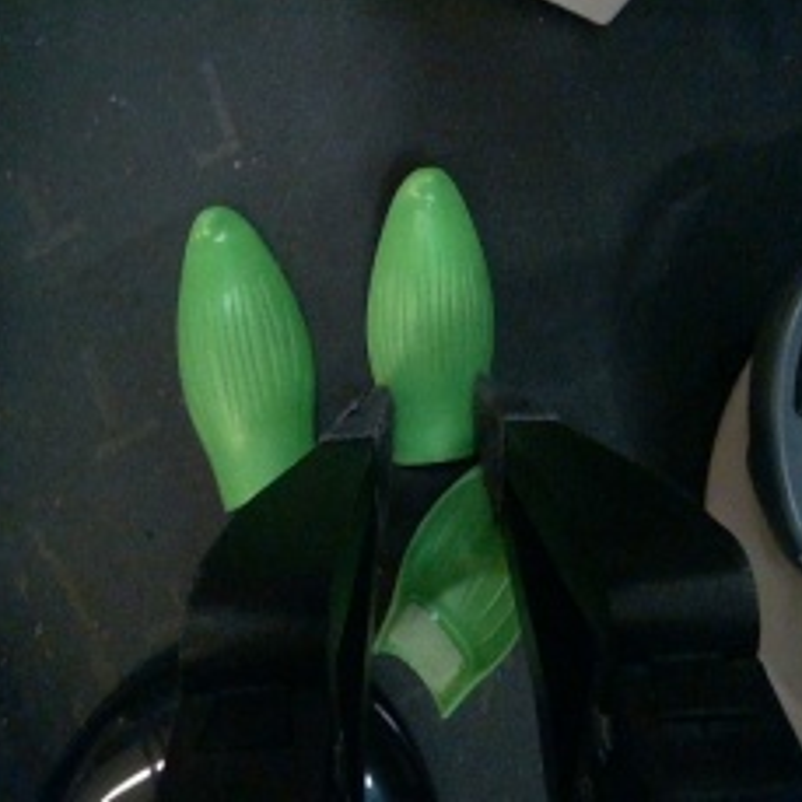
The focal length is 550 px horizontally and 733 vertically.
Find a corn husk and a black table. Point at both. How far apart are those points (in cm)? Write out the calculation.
Corn husk: pixel (436, 299), depth: about 13.1 cm
Black table: pixel (99, 82), depth: about 13.8 cm
Difference in the image plane: about 9.4 cm
Depth difference = 13.8 - 13.1 = 0.7 cm
Distance = sqrt(difference in the image plane^2 + depth difference^2) = sqrt(9.4^2 + 0.7^2) = 9.4 cm
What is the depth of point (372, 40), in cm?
14.4
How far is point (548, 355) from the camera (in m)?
0.15
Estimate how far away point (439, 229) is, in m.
0.13
